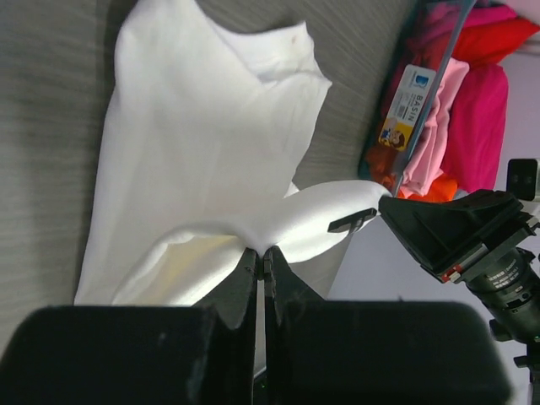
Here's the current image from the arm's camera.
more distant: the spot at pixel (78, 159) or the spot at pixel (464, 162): the spot at pixel (464, 162)
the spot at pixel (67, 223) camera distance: 207 millimeters
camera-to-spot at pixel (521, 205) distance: 299 millimeters
